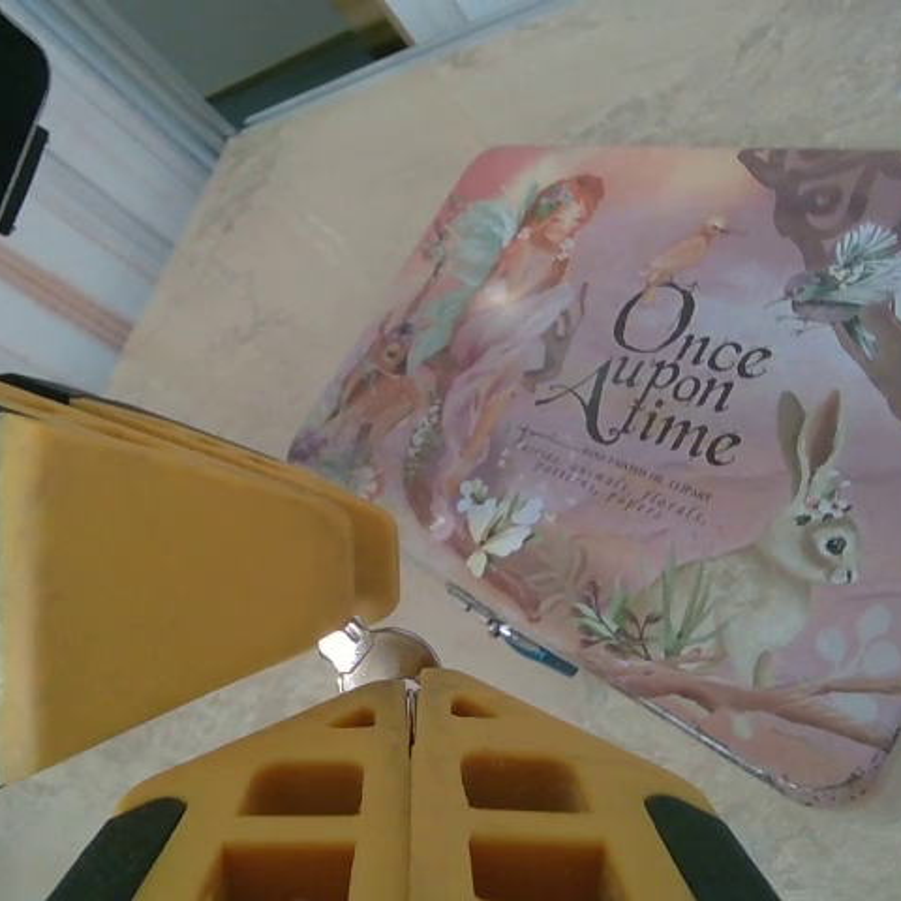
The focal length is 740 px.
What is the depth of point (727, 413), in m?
0.214
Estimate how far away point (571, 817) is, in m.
0.062
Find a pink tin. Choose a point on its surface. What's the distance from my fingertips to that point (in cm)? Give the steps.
Where the fingertips would meet: pixel (415, 712), depth ~ 9.4 cm
Pink tin: pixel (641, 547), depth ~ 21.2 cm
Forward = object depth - fingertip depth = 21.2 - 9.4 = 11.8 cm
Right of the fingertips ~ 6.6 cm
Down from the fingertips ~ -0.5 cm
Straight-line distance = sqrt(forward**2 + right**2 + down**2) = sqrt(11.8**2 + 6.6**2 + (-0.5)**2) = 13.5 cm
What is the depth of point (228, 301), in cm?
62.1
